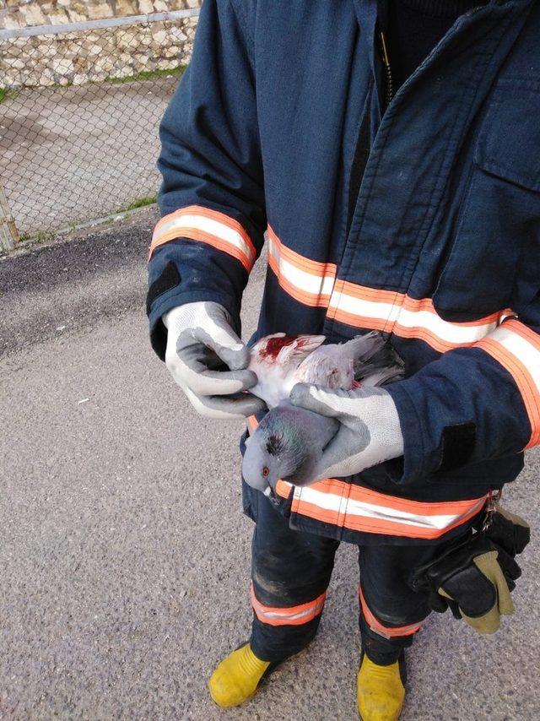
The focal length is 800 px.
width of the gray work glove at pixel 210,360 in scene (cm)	9.2
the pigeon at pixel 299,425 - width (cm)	12.8
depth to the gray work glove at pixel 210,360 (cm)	97.4
